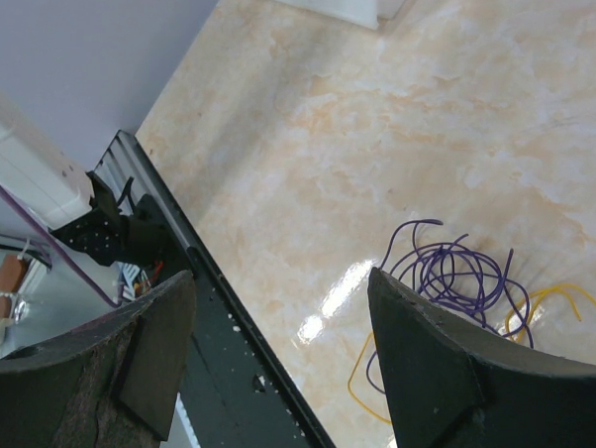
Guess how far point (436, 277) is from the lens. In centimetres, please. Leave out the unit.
32
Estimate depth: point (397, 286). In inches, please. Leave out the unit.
5
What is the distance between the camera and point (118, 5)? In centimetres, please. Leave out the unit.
61
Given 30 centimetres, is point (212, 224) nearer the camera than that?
no
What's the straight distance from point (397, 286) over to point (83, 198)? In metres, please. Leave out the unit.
0.40
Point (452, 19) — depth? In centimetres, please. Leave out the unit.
37
